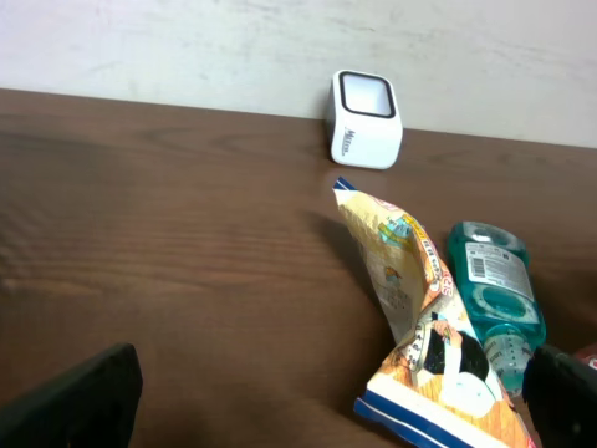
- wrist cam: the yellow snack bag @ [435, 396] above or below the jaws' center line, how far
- down 0.091m
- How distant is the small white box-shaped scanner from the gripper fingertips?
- 0.432m
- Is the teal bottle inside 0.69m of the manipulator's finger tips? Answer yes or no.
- yes
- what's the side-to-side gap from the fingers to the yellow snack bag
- right 0.053m
